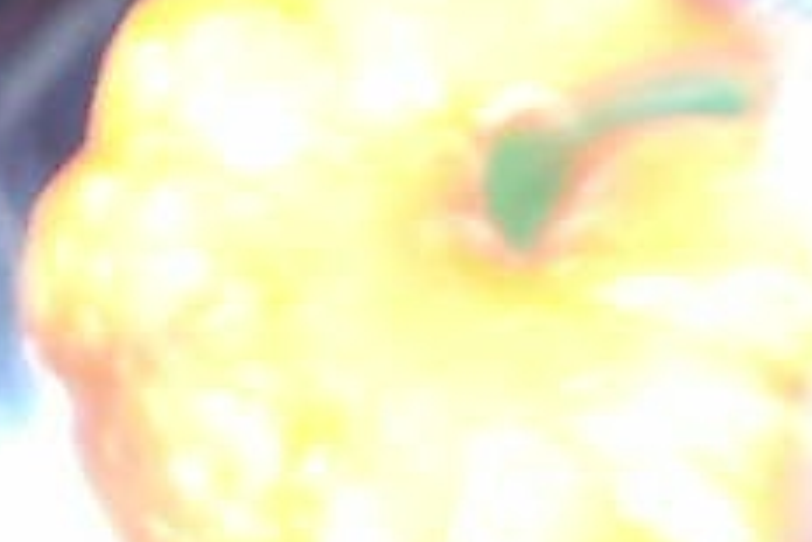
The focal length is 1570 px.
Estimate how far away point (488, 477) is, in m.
0.126
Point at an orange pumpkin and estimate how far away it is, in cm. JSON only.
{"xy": [327, 190], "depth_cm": 13.2}
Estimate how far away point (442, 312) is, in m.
0.131
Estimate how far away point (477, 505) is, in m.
0.126
